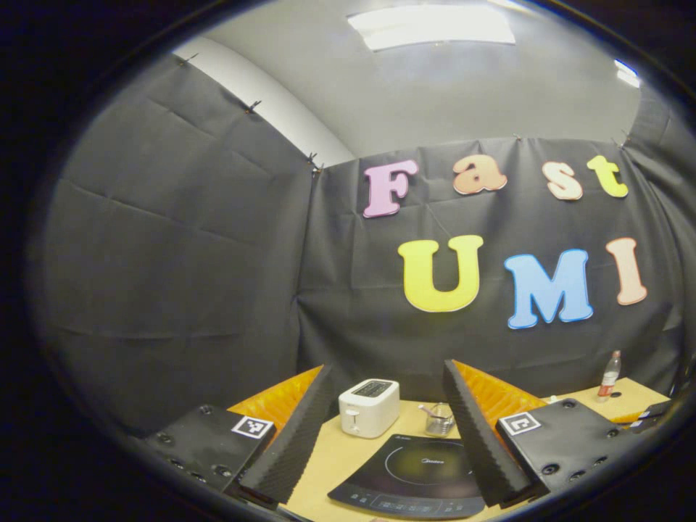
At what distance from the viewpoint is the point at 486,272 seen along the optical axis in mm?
803

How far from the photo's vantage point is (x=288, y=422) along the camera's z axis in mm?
79

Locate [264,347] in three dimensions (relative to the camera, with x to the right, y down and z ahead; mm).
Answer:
(-371, 413, 888)

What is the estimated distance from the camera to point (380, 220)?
111.8 centimetres

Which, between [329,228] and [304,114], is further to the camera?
[304,114]

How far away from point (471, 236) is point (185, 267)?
1.11m

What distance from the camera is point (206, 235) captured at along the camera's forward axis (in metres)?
0.76

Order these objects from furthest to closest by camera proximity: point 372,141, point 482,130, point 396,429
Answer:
point 372,141 → point 482,130 → point 396,429

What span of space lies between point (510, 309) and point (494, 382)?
2.724 feet

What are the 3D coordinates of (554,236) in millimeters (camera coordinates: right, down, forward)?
(842, -122, 668)

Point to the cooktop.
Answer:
[420, 475]

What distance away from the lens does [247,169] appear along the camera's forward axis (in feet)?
3.11

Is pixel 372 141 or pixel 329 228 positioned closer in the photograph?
pixel 329 228

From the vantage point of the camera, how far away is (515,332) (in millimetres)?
676

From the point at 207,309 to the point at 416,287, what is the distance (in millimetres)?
828

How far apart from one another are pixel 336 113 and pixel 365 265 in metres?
2.05

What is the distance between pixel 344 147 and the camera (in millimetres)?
2523

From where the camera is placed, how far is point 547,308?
62.6cm
